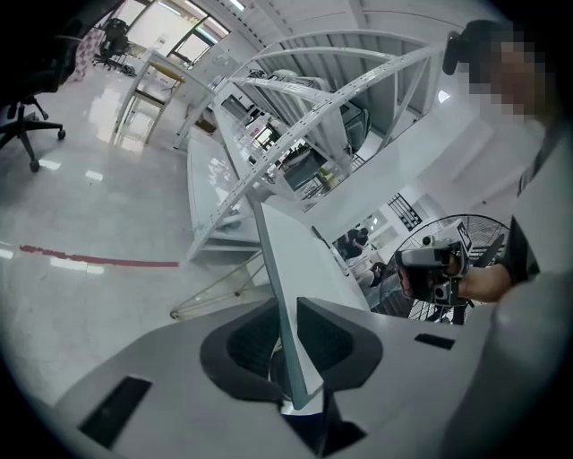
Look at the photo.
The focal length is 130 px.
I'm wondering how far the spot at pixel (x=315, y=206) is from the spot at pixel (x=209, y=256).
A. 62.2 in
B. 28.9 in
B
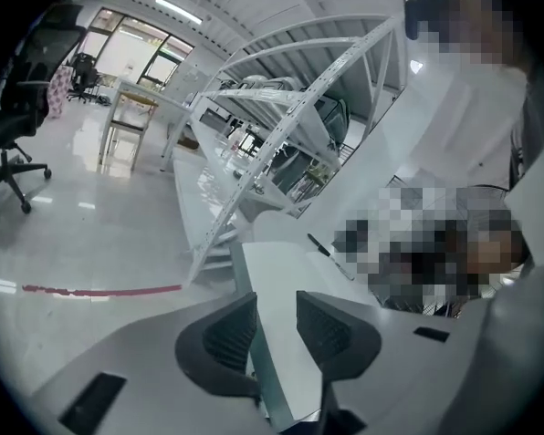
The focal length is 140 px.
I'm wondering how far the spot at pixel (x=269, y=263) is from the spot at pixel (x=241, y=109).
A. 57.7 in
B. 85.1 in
A
